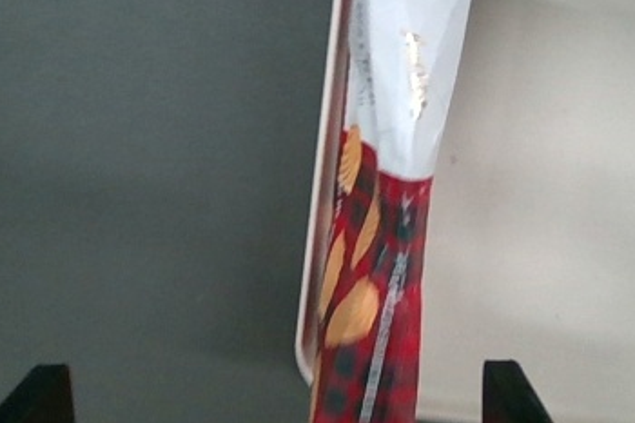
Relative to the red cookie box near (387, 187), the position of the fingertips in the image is lower.
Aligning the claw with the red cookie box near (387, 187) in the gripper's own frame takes 35 millimetres to the right and 21 millimetres up.
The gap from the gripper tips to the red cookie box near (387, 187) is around 106 millimetres.
